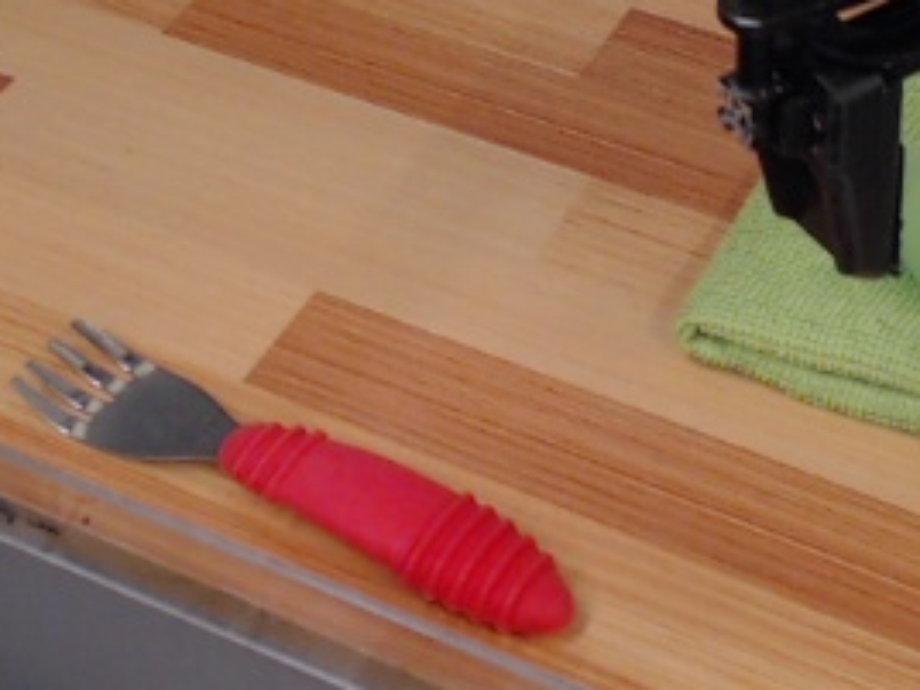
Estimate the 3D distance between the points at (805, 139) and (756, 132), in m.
0.011
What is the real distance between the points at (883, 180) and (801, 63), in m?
0.028
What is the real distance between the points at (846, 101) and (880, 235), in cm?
3.8
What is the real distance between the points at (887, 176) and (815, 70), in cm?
2.8
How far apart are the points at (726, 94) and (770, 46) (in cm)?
1.4
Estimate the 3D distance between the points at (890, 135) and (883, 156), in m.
0.004
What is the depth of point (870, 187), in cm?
35.6
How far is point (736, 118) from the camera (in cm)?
34.7
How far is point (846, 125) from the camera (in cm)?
34.2
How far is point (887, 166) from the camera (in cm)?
35.5
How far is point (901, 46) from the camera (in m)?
0.354
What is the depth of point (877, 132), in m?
0.348
